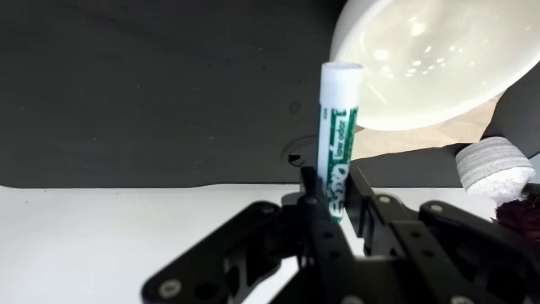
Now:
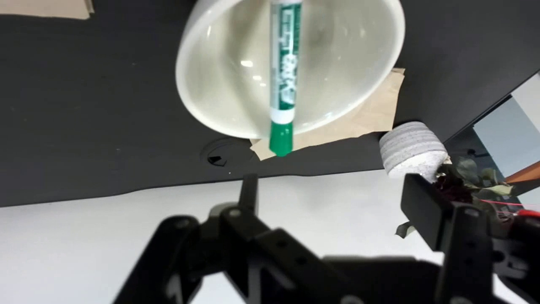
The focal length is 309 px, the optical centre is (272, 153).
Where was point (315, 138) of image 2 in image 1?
[398, 144]
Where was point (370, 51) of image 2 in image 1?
[514, 43]
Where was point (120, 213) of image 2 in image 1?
[190, 207]
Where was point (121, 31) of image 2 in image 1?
[264, 15]
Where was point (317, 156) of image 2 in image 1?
[391, 166]
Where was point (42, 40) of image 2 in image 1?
[195, 18]
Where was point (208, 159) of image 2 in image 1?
[288, 157]
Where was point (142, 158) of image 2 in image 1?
[230, 150]
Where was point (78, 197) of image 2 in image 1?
[158, 185]
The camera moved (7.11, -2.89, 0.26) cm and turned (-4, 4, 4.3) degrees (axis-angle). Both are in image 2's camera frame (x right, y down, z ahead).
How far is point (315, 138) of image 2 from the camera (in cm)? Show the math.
In image 1: (398, 144)
Lens distortion: small
With the camera's turn undone = (398, 144) rotated by (4, -4, -4.3) degrees = (372, 114)
Disparity in x = 372 - 315 = 57 px
Pixels from centre = 372 - 272 = 100 px
Depth = (focal length * move right - pixels from centre * move ahead) / disparity = (309 * 7.11 - 100 * 0.26) / 57 = (2196.99 - 26) / 57 = 2170.99 / 57 = 38.1 cm
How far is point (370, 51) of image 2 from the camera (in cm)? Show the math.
In image 1: (514, 43)
Lens distortion: small
With the camera's turn undone = (514, 43) rotated by (4, -4, -4.3) degrees = (478, 7)
Disparity in x = 478 - 370 = 108 px
Pixels from centre = 478 - 272 = 206 px
Depth = (focal length * move right - pixels from centre * move ahead) / disparity = (309 * 7.11 - 206 * 0.26) / 108 = (2196.99 - 53.56) / 108 = 2143.43 / 108 = 19.8 cm
